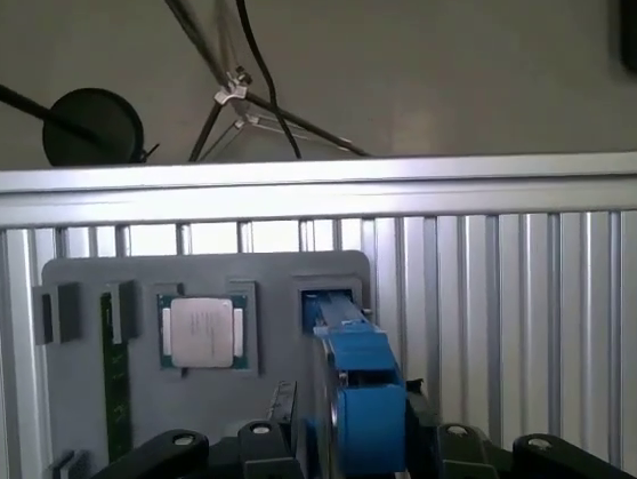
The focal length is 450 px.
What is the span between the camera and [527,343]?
11.50 inches

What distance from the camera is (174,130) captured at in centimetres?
111.2

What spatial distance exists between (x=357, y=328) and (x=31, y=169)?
24.3 cm

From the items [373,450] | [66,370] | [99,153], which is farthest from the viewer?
[99,153]

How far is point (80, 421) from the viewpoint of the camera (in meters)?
0.269

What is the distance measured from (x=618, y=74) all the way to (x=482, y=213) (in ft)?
3.718

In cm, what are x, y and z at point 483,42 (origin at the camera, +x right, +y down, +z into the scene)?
(41.0, -48.8, 114.6)

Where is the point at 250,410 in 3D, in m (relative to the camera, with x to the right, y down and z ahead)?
(-0.042, 0.106, 0.273)

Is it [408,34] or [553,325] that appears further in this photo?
[408,34]

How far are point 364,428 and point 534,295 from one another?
0.209m

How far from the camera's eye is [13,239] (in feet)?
0.928

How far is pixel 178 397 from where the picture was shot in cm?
27.3

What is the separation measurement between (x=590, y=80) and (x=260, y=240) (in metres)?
1.182

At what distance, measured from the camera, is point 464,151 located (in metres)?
1.128

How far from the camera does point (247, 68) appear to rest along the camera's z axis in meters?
1.124

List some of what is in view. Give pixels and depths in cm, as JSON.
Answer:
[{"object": "thin green stick", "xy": [117, 374], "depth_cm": 26.9}, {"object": "chip", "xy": [203, 330], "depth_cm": 26.7}]

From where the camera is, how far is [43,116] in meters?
0.908

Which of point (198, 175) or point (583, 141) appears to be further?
point (583, 141)
